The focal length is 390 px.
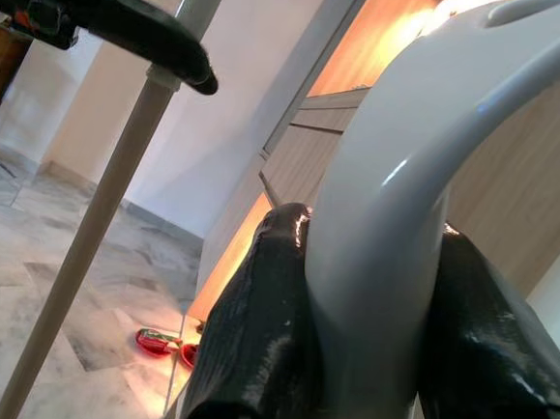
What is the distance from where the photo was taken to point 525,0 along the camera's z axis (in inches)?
2.68

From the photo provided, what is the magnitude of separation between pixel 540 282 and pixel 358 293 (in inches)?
39.63

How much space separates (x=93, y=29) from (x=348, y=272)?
0.226 metres

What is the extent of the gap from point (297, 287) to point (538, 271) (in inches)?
39.82

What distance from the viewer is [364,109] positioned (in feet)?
0.236

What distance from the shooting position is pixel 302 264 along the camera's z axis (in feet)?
0.216

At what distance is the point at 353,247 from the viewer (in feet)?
0.184

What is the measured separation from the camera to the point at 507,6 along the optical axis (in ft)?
0.225

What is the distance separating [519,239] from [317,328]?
962 mm

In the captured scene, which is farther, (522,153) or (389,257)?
(522,153)

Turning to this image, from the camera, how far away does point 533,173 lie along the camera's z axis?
0.823 metres

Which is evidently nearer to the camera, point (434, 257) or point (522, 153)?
point (434, 257)

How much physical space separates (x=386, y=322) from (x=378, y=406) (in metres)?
0.016

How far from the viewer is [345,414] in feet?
0.209

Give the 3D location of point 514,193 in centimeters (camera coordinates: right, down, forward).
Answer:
(50.9, -3.5, 83.0)

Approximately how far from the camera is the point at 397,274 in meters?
0.055

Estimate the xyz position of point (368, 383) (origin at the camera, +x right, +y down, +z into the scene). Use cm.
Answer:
(1.4, 2.8, 6.2)

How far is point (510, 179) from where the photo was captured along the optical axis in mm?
823

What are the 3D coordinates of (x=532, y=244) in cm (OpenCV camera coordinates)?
(57.0, 8.0, 86.1)
